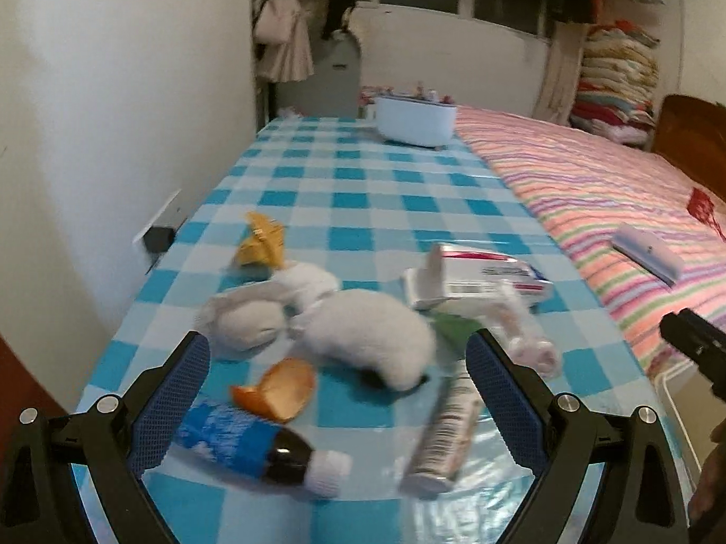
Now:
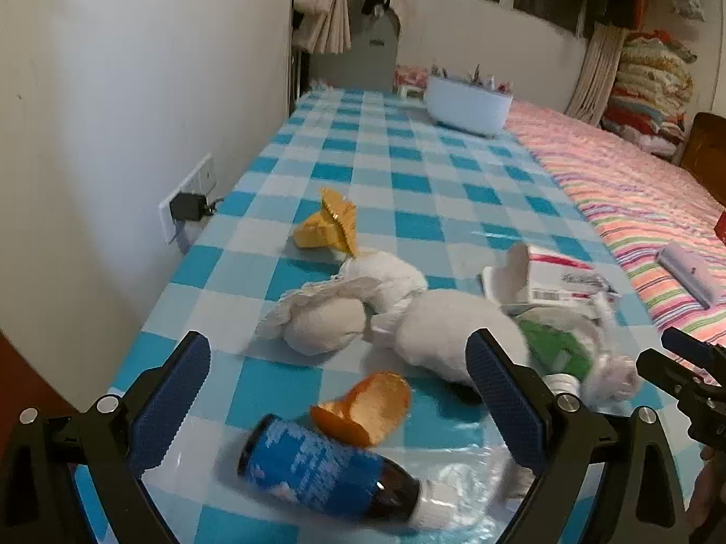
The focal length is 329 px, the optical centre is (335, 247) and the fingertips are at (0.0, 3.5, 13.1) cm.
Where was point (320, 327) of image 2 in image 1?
[238, 325]
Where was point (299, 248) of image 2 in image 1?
[239, 266]
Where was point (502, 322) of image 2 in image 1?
[404, 314]
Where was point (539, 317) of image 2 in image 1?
[450, 308]
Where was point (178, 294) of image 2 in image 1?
[141, 309]
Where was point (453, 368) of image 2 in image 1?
[354, 355]
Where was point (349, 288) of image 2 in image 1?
[259, 291]
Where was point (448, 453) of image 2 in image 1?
[355, 431]
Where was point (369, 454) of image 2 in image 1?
[266, 421]
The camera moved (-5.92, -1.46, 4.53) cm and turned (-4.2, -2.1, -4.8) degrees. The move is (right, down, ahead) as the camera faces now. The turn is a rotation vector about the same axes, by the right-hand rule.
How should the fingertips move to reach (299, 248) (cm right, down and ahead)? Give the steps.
Match in image 1: (239, 266)
Lens distortion: small
Without the rotation = (239, 266) rotated by (4.2, 2.1, 4.8) degrees = (252, 234)
Parallax in x = 252 - 299 = -47 px
Pixels from centre = 252 - 335 = -83 px
Depth = (focal length · move right - pixels from centre · move ahead) / parallax = (329 · (-5.92) - (-83) · 4.53) / (-47) = (-1947.68 - (-375.99)) / (-47) = -1571.69 / (-47) = 33.4 cm
Right of the camera = (x - centre x) · depth / focal length = (299 - 335) · 33.4 / 329 = -3.7 cm
Down from the camera = (y - centre y) · depth / focal length = (248 - 247) · 33.4 / 329 = 0.1 cm
Offset = (right, down, depth) - fingertips = (-3.7, 0.1, 33.4) - (0.0, 3.5, 13.1) = (-3.7, -3.4, 20.3) cm
Between the fingers? no
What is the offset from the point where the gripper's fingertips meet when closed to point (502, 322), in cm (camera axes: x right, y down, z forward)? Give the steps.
Match in image 1: (404, 314)
Lens distortion: too large to triangulate
Estimated depth ≈ 20.1 cm
Right of the camera ≈ 11.5 cm
Down from the camera ≈ 5.2 cm
Offset = (right, down, depth) - fingertips = (11.5, 5.2, 20.1) - (0.0, 3.5, 13.1) = (11.5, 1.7, 7.0) cm
Between the fingers? no
